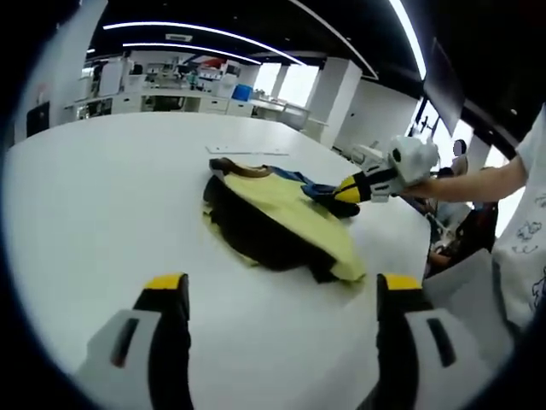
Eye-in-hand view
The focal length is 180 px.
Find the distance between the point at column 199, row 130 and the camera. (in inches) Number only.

23.6

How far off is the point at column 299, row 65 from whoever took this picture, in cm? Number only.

514.9

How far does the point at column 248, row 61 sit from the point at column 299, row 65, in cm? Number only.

232.9

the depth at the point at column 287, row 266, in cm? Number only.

23.3

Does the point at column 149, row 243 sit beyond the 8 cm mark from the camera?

yes

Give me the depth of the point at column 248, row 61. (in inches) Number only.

230.3

